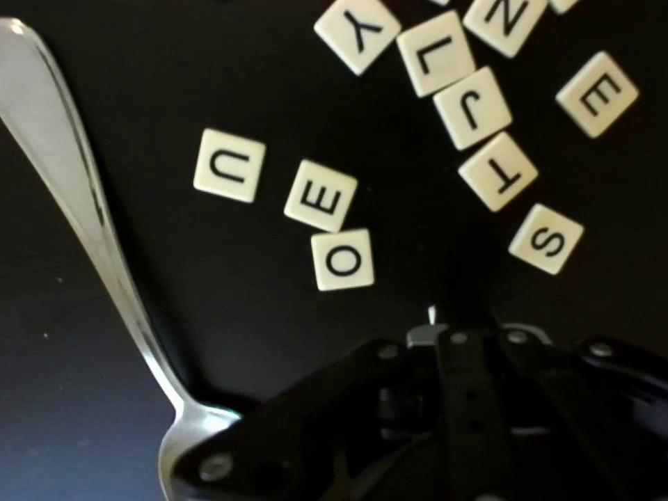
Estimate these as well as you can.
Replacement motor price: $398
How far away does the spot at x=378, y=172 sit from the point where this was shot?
About 161 mm.
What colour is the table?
The table is black.
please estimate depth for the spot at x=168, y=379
About 176 mm.
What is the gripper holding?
The gripper doesn't appear to be holding anything.
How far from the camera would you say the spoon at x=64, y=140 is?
About 159 mm.
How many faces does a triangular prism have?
A triangular prism has five faces.
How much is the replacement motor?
$398
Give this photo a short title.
Scattered letter tiles and a spoon
